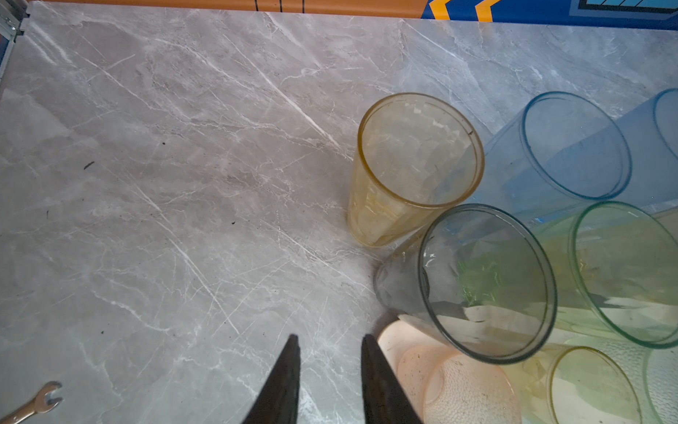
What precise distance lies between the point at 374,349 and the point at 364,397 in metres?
0.02

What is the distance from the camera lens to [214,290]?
249 millimetres

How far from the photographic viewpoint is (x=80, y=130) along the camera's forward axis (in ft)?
0.90

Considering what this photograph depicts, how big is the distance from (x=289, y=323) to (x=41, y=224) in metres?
0.27

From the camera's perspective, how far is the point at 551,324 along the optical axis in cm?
14.0

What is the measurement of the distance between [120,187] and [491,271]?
36.9 cm

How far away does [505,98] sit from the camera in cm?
37.4

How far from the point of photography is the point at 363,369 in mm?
88

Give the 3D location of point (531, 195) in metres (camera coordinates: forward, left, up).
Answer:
(0.187, -0.143, 0.012)

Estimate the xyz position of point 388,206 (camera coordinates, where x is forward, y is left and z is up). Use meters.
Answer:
(0.158, -0.031, 0.003)

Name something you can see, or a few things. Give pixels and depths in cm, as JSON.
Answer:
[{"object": "worktop", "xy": [180, 184], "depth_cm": 27.4}, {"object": "smoke-grey tumbler", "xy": [483, 283], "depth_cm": 19.8}]

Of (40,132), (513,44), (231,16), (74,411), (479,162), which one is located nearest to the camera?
(479,162)

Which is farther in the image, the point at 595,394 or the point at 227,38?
the point at 227,38

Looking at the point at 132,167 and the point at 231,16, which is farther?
the point at 231,16

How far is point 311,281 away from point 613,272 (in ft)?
0.82

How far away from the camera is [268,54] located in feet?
1.11

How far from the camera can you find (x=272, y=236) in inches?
10.70

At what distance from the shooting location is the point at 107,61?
30.4 cm
